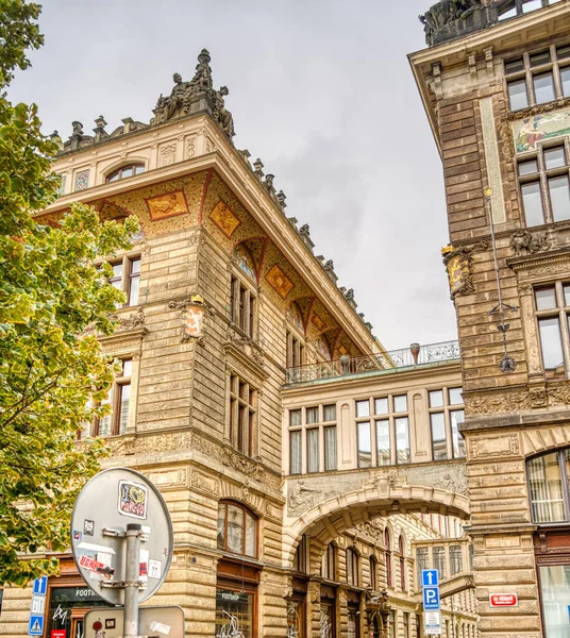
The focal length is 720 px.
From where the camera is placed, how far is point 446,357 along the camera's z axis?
97.9ft

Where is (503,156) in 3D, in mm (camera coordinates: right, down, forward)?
(7036, -5221, 23250)

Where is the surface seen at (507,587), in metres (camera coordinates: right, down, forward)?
(5.75, 6.93, 18.64)

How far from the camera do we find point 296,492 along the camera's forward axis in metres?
30.7

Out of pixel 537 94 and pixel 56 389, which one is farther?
pixel 537 94

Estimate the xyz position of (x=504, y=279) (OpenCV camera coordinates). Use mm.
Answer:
(6581, -1195, 21641)

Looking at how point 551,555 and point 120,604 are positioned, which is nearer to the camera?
point 120,604

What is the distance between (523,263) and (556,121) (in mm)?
5030

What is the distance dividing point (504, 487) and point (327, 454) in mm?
12148

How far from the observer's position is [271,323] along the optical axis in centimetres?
3316

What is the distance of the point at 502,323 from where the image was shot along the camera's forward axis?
68.5ft

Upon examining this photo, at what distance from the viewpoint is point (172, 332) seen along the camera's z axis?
25938 mm

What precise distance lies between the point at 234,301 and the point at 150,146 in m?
7.07

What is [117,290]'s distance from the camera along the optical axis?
13.8 m

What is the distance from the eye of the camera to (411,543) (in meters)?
53.6

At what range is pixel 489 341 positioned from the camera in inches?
834

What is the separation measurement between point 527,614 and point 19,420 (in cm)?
1362

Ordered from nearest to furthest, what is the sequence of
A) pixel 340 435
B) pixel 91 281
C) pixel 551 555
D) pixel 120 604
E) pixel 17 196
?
pixel 120 604 < pixel 17 196 < pixel 91 281 < pixel 551 555 < pixel 340 435

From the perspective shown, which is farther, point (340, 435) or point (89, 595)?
point (340, 435)

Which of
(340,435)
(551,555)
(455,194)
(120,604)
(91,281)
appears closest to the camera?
(120,604)

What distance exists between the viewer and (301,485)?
30.8 m

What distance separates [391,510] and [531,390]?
1421cm

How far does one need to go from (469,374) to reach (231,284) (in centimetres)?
1180
